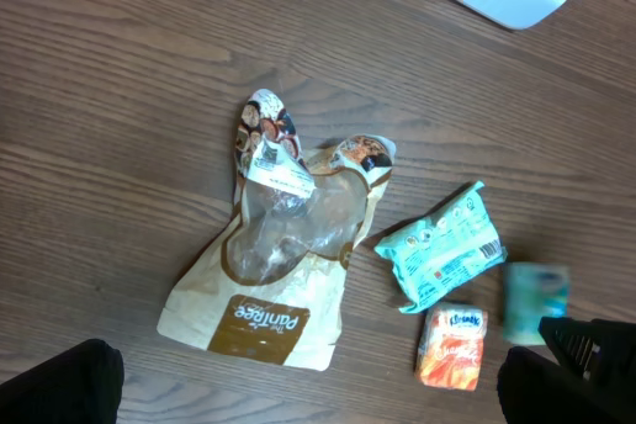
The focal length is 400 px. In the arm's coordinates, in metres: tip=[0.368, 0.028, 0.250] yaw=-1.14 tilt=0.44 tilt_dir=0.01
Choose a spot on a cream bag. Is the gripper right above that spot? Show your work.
Cream bag: at (254, 300)
Where the gripper would land: (252, 250)
Error right in the image ≈ 0.002 m
Error up in the image ≈ -0.038 m
Image right, in the arm's axes = (cos(yaw), sin(yaw)) = (cos(-1.14), sin(-1.14)) = (0.418, -0.909)
Image up, in the arm's axes = (-sin(yaw), cos(yaw)) = (0.909, 0.418)
Move = error right · image right + error up · image up = 0.002 · (0.418, -0.909) + (-0.038) · (0.909, 0.418) = (-0.034, -0.018) m
Goal = tip + move = (0.368, 0.028) + (-0.034, -0.018) = (0.334, 0.010) m
Distance to move = √((-0.034)² + (-0.018)²) = 0.038 m
Lined up (within 0.02 m)? 0.038 ≥ 0.02, so no
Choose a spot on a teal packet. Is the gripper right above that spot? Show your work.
Teal packet: at (444, 248)
Where the gripper would land: (252, 250)
Error right in the image ≈ 0.168 m
Error up in the image ≈ -0.003 m
Image right, in the arm's axes = (cos(yaw), sin(yaw)) = (cos(-1.14), sin(-1.14)) = (0.418, -0.909)
Image up, in the arm's axes = (-sin(yaw), cos(yaw)) = (0.909, 0.418)
Move = error right · image right + error up · image up = 0.168 · (0.418, -0.909) + (-0.003) · (0.909, 0.418) = (0.067, -0.154) m
Goal = tip + move = (0.368, 0.028) + (0.067, -0.154) = (0.435, -0.126) m
Distance to move = √(0.067² + (-0.154)²) = 0.168 m
Lined up (within 0.02 m)? 0.168 ≥ 0.02, so no
